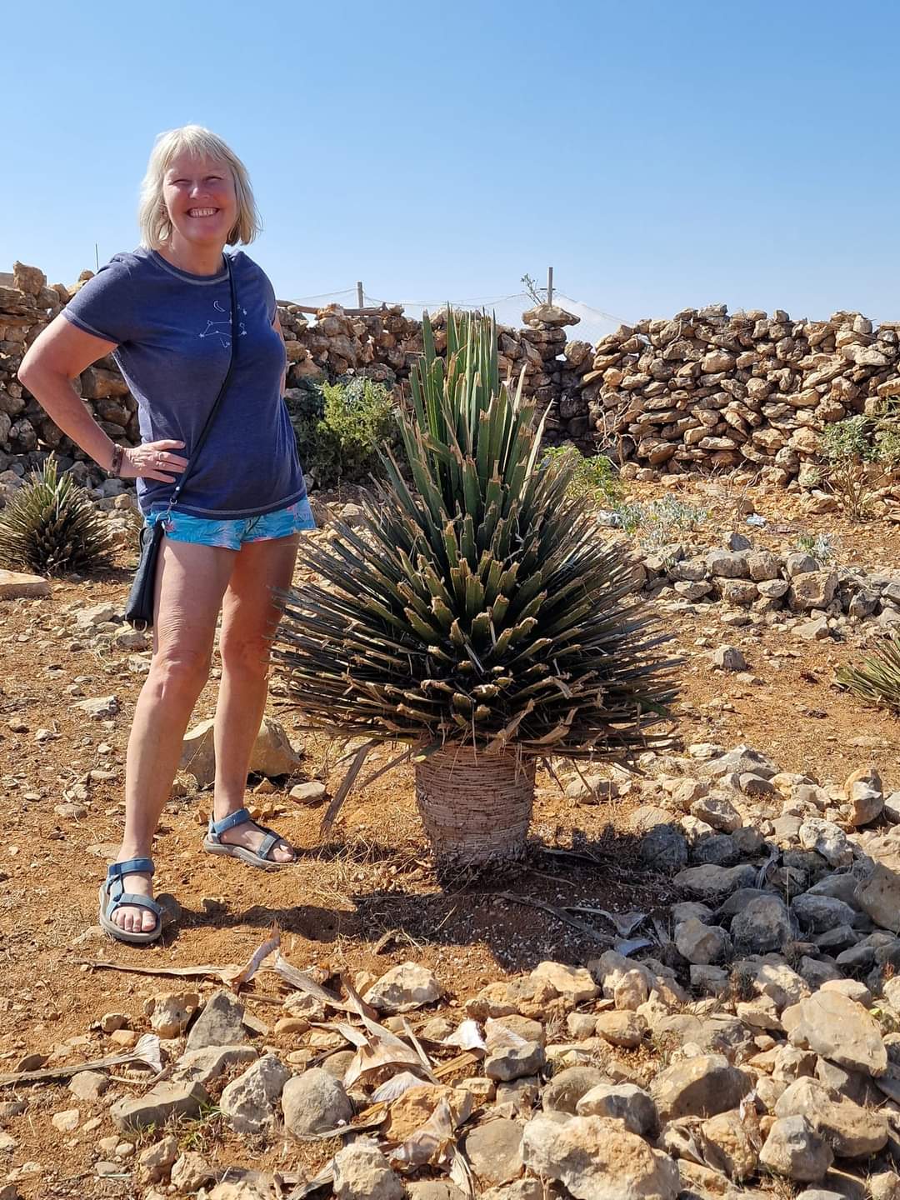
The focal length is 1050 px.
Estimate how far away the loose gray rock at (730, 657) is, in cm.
556.2
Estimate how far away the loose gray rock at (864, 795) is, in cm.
360.2
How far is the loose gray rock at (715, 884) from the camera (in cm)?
306.4
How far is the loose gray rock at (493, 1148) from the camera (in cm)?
202.3
